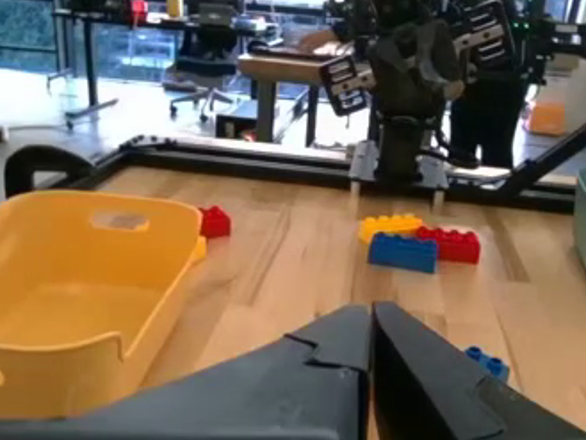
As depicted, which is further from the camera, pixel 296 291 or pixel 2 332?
pixel 296 291

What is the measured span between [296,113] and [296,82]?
1038 mm

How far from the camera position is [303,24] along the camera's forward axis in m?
3.972

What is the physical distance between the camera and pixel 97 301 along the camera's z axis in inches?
17.68

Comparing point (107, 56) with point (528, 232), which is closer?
point (528, 232)

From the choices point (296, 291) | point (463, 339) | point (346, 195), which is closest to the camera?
point (463, 339)

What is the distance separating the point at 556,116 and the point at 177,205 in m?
4.930

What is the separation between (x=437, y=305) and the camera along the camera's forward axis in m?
0.484

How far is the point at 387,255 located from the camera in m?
0.553

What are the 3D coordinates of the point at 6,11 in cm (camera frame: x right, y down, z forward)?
(-224.6, -163.3, 459.7)

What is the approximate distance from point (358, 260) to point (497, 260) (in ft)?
0.476

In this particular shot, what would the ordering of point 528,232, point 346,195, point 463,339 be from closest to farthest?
1. point 463,339
2. point 528,232
3. point 346,195

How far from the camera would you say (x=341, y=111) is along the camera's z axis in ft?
1.953

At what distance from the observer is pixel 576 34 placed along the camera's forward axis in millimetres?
1778

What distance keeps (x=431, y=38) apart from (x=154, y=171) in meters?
0.404

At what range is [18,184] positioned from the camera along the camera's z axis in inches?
26.74

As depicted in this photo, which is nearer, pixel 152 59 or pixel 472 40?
pixel 472 40

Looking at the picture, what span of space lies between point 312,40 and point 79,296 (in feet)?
6.661

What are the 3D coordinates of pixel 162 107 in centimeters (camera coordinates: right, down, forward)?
(-98.7, -85.4, 444.6)

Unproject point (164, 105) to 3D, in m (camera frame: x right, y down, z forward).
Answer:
(-0.983, -0.876, 4.489)

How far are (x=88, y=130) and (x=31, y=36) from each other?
1417 millimetres

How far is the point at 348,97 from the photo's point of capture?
1.948 ft

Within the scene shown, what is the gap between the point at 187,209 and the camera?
43.9 centimetres
